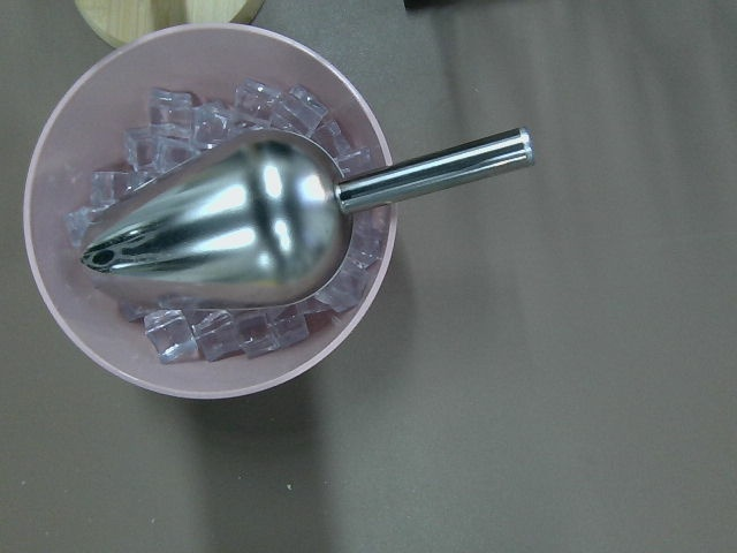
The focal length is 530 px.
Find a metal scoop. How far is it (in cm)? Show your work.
Pixel: (232, 225)
Edges: (270, 130), (339, 267)
Size in the image = sqrt((339 - 270)^2 + (267 - 130)^2) = 153 px
Actual size: about 7.8 cm
Depth = focal length * actual size / size in the image = 530 * 7.8 / 153 = 27.0 cm
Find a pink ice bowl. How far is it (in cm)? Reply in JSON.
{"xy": [69, 300], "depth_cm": 29.3}
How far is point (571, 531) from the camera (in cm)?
35.8
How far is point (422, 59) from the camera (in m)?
0.377
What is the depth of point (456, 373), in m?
0.366
